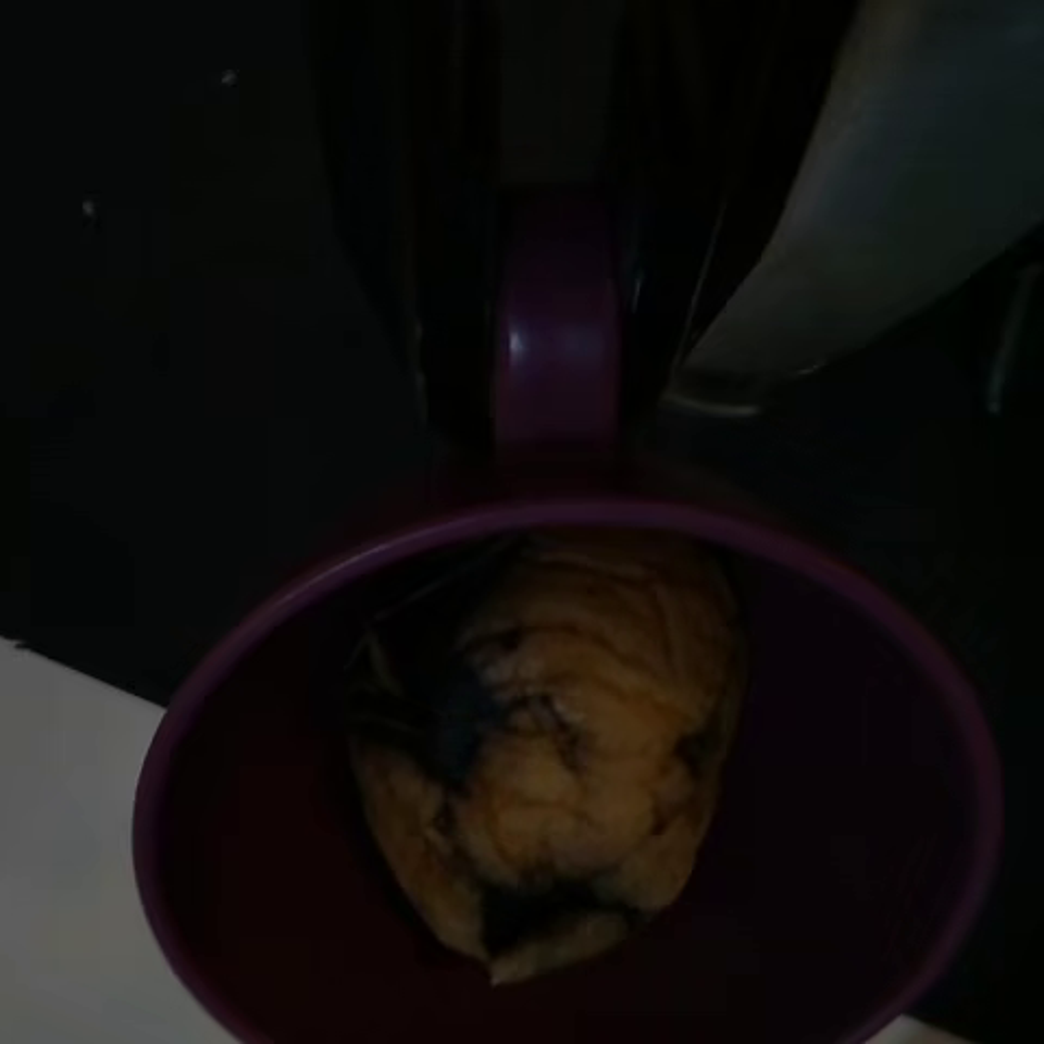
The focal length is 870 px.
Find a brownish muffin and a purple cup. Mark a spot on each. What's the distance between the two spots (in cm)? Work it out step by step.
Brownish muffin: at (542, 788), depth ≈ 9.7 cm
Purple cup: at (831, 897), depth ≈ 11.3 cm
Gap in the image plane ≈ 4.5 cm
Depth gap = 11.3 - 9.7 = 1.6 cm
Total distance = sqrt(gap in the image plane^2 + depth gap^2) = sqrt(4.5^2 + 1.6^2) = 4.8 cm
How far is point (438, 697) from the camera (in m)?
0.10
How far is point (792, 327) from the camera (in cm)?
19.1
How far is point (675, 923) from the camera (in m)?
0.13
